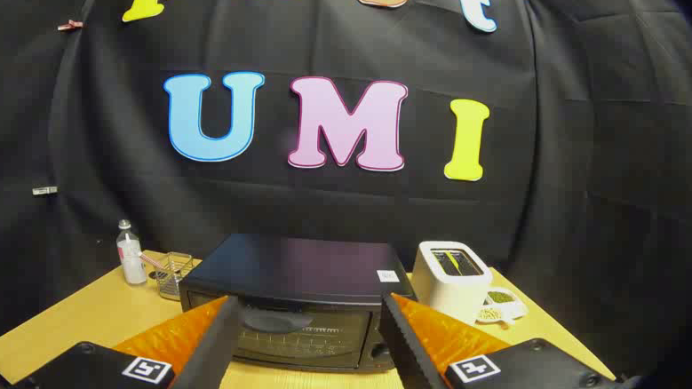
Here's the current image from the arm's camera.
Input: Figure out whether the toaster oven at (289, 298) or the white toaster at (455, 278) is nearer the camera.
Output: The toaster oven
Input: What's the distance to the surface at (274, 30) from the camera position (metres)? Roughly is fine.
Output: Approximately 0.73 m
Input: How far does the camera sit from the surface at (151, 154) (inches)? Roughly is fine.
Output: Approximately 28 in
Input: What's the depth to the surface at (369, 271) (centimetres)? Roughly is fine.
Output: Approximately 42 cm
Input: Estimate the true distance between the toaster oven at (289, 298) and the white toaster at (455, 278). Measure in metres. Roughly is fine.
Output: Approximately 0.30 m
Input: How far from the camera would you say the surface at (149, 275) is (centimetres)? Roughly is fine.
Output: Approximately 59 cm
